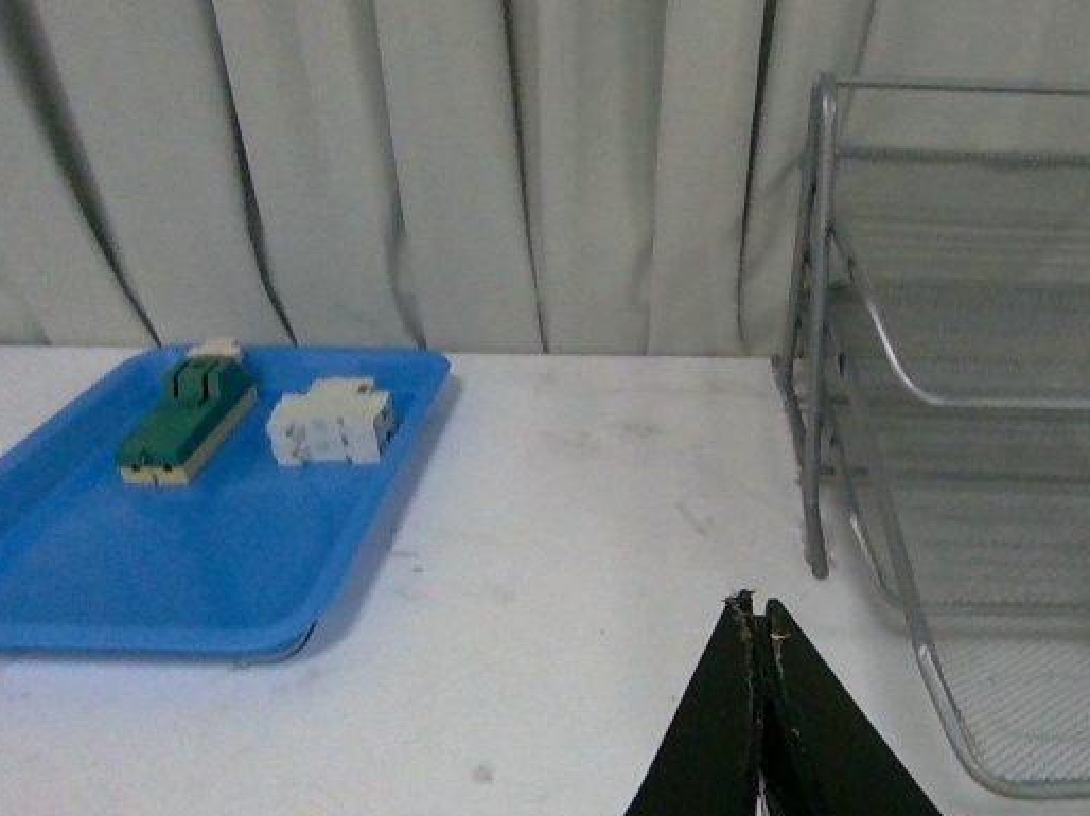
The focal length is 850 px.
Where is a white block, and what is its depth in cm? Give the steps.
Pixel: (327, 420)
Endpoints: (268, 420), (395, 420)
Size in the image = 395 - 268 = 127 px
Actual size ≈ 8.6 cm
Depth = focal length × actual size / size in the image = 850 × 8.6 / 127 = 57.6 cm
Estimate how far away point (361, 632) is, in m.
0.465
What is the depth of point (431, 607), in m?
0.483
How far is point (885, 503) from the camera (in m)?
0.414
